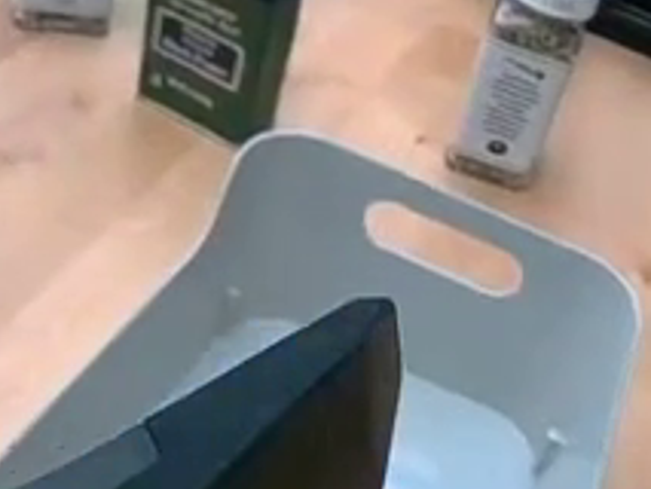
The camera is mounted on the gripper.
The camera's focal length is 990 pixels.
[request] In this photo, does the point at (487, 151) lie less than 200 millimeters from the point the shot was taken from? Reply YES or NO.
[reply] NO
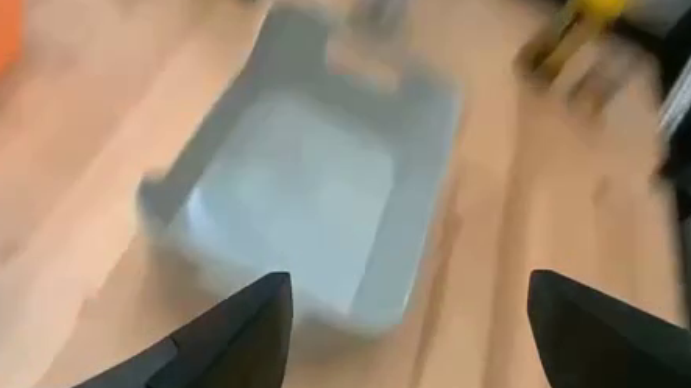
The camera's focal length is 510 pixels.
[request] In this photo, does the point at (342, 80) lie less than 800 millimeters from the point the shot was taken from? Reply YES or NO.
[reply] YES
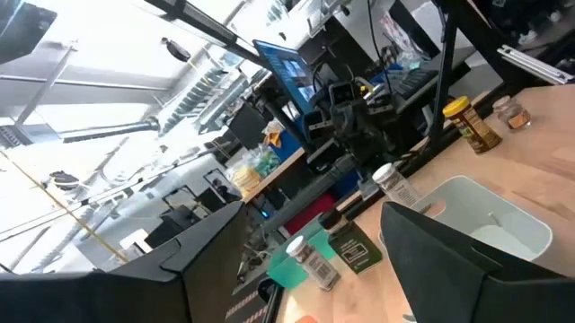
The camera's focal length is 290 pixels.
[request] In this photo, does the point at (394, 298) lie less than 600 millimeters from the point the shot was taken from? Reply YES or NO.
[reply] YES
